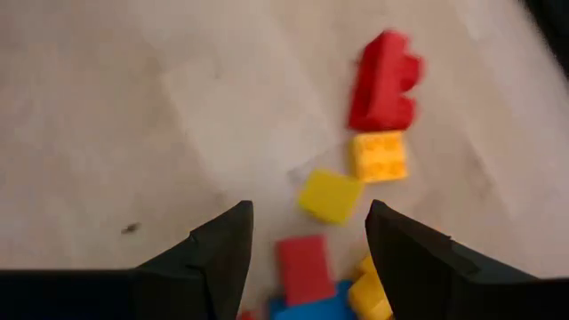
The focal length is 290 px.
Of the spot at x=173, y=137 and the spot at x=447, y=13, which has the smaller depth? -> spot at x=173, y=137
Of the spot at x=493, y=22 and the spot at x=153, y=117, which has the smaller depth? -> spot at x=153, y=117
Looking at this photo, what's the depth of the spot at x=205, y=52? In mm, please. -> 202
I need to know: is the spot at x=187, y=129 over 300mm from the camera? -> no
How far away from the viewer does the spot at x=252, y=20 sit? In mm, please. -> 210
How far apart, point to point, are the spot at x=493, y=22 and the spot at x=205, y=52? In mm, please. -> 239
